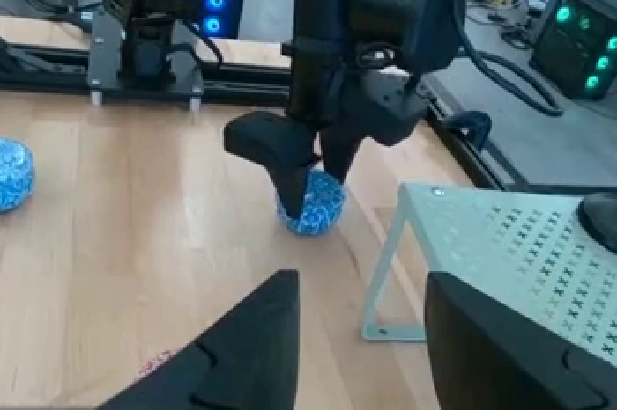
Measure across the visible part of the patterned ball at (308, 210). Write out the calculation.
Real span ≈ 6.2 cm
Edges: (289, 229), (339, 182)
Span in the image = √((339 - 289)² + (229 - 182)²) = 69 px
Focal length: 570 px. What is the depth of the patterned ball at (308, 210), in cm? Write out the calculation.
Distance = focal length · real span / span in the image = 570 · 6.2 / 69 = 51.2 cm
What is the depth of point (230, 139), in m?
0.45
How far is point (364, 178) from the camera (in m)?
0.62
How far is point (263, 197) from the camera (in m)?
0.56
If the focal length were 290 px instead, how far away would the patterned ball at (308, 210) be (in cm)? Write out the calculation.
Distance = focal length · real span / span in the image = 290 · 6.2 / 69 = 26.1 cm
